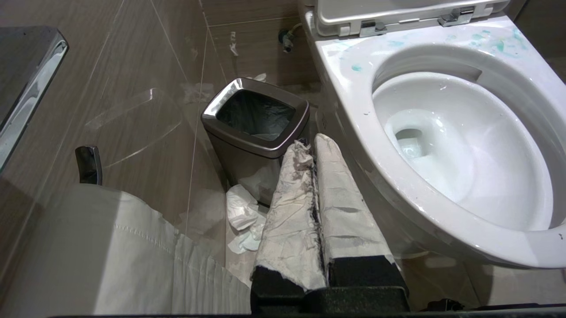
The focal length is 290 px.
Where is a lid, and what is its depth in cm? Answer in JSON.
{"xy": [368, 18], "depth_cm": 58.1}
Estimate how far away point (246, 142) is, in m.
0.650
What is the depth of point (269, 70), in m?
1.156
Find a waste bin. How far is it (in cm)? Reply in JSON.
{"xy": [254, 118], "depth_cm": 82.9}
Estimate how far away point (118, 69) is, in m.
0.398
